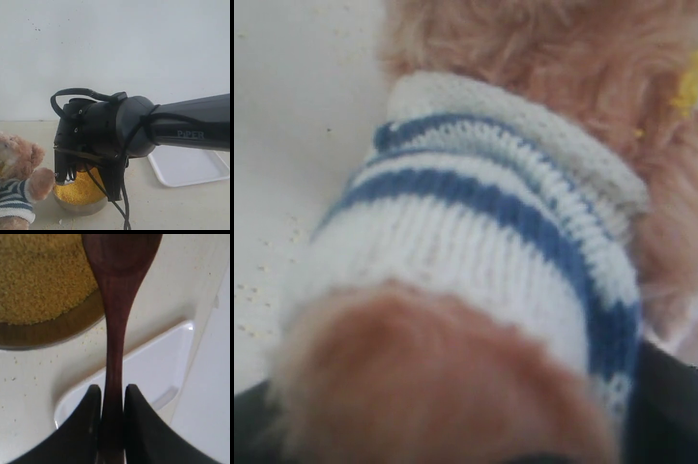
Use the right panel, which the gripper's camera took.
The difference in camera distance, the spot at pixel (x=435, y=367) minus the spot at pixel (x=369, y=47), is -18.2 cm.
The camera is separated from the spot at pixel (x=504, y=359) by 6.6 cm.
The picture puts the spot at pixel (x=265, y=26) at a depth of 19.1 cm.
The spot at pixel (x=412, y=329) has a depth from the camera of 6.5 cm.
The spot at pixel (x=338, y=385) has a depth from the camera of 6.5 cm.
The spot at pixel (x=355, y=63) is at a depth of 23.6 cm.
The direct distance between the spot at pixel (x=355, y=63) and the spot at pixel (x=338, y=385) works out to 20.3 cm.
